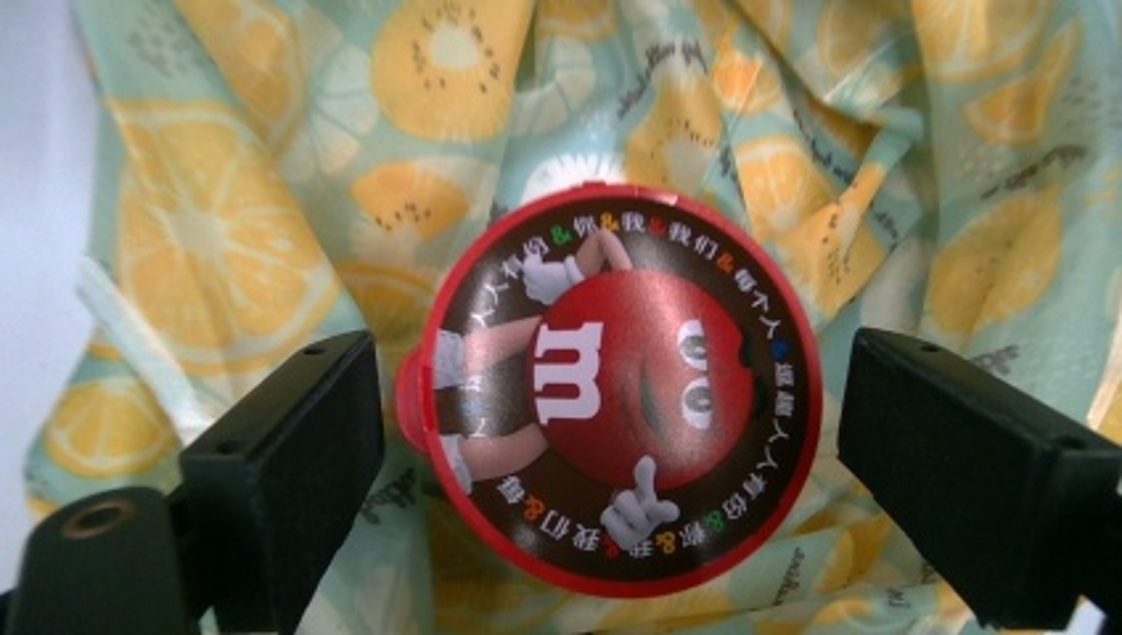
Query: Quick check: width of the round red candy tin? In centimetres, please. Answer in JSON.
Result: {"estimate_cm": 6.3}
